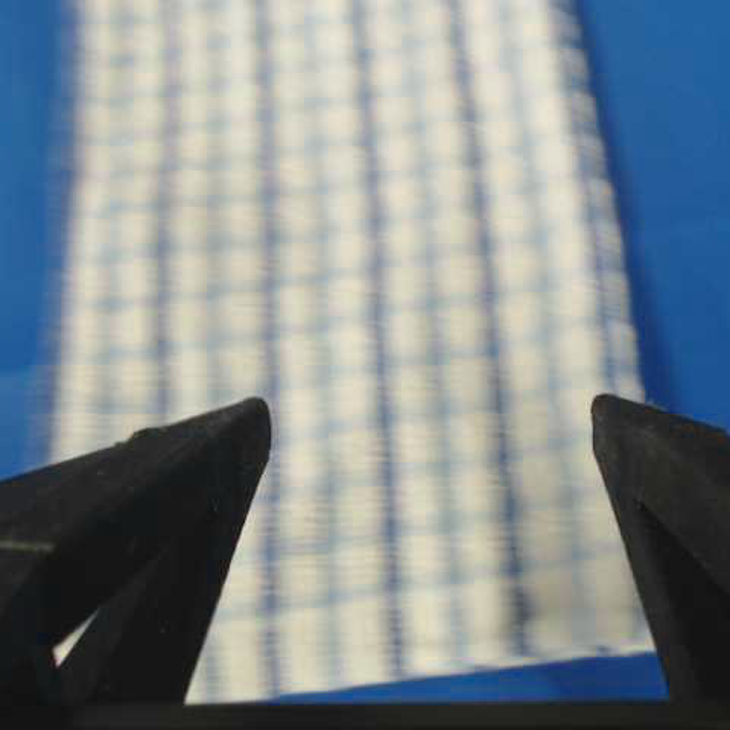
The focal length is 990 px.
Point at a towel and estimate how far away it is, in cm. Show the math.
Position in the image: (345, 350)
Edges: (60, 353), (636, 338)
Size in the image = √((636 − 60)² + (353 − 338)²) = 576 px
Physical size ≈ 13.8 cm
Depth = focal length × physical size / size in the image = 990 × 13.8 / 576 = 23.7 cm
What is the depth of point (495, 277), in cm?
23.3
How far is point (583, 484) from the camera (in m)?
0.21
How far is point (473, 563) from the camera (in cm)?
21.0
